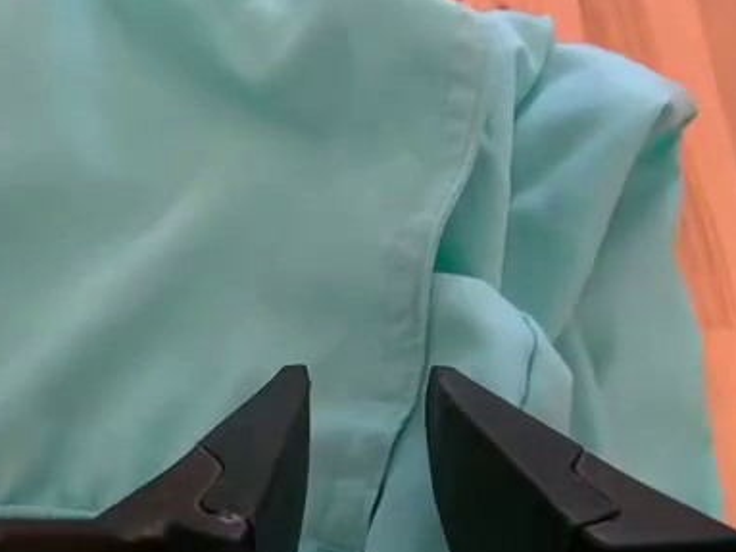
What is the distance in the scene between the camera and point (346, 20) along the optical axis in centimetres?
17.7

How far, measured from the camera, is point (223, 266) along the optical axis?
16.9cm

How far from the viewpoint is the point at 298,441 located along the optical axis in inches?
3.34

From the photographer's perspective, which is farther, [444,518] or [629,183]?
[629,183]

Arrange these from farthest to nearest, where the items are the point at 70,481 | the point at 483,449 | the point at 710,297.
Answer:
1. the point at 710,297
2. the point at 70,481
3. the point at 483,449

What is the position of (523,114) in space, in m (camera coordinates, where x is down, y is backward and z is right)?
(-0.046, -0.184, 0.043)

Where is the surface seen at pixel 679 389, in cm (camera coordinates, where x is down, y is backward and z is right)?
(3.1, -17.7, 8.3)

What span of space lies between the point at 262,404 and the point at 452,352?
0.242 ft

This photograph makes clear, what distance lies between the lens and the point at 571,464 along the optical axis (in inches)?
2.83

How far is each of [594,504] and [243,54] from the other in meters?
0.160

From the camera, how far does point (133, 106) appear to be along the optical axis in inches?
7.38

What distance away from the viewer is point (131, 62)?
0.191 meters

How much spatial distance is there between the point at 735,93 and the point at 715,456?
5.54 inches

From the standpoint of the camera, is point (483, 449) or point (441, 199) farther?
point (441, 199)

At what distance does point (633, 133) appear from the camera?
177 millimetres

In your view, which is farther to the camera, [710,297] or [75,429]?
[710,297]

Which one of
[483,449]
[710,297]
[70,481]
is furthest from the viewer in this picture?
[710,297]

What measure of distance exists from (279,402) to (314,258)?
0.272 feet

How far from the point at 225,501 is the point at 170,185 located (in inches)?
5.39

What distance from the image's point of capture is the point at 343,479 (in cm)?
14.4

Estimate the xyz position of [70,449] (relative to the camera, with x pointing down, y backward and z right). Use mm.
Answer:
(45, -153, -78)

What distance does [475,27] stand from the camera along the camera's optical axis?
0.173 meters

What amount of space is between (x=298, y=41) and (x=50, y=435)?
12.8 centimetres
